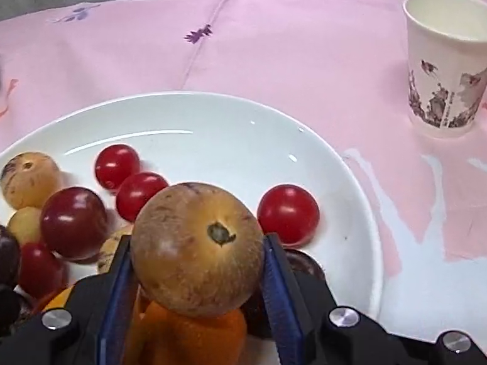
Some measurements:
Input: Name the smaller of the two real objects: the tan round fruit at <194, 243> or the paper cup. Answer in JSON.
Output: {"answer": "tan round fruit"}
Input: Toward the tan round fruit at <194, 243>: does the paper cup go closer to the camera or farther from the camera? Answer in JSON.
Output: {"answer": "closer"}
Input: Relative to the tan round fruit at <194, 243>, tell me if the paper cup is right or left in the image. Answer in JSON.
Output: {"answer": "right"}
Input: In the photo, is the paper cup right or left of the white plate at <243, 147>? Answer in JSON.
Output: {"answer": "right"}
